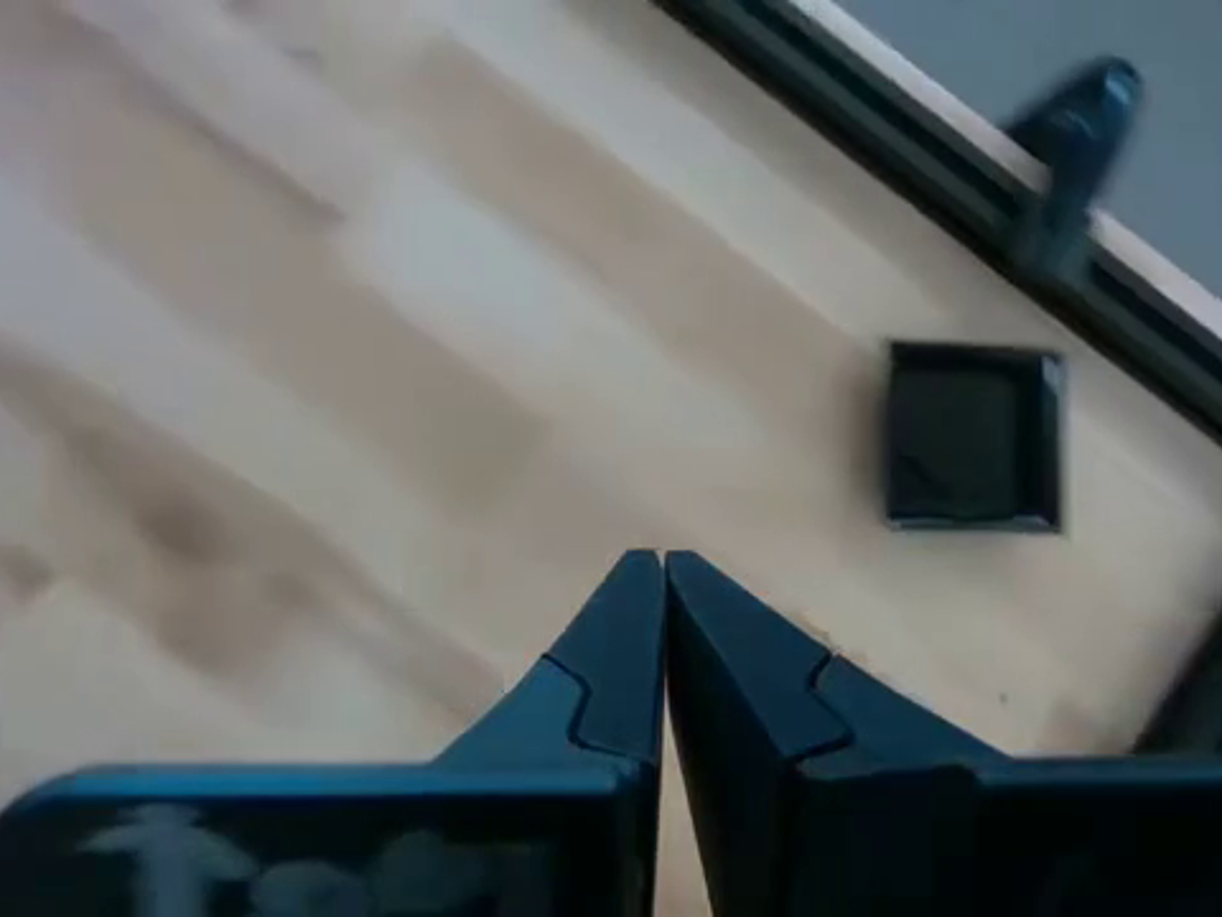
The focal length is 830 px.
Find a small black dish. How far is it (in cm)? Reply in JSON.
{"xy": [976, 396], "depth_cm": 28.3}
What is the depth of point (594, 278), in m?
0.280
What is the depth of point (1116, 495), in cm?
28.9
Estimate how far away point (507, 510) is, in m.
0.272
